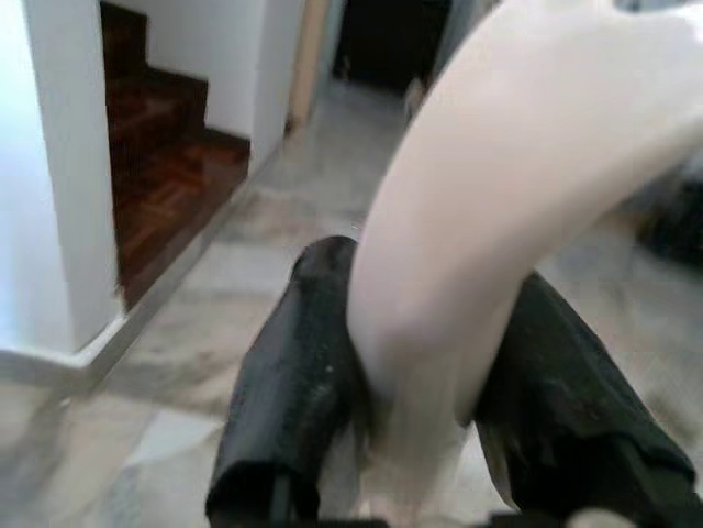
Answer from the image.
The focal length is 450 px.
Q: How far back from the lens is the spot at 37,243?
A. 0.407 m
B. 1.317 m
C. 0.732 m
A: C.
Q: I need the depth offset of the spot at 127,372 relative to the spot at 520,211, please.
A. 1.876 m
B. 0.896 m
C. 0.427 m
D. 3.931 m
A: B.
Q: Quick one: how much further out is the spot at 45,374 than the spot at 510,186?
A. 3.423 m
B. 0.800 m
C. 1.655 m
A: B.
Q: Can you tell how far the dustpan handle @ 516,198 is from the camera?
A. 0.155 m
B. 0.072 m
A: B.
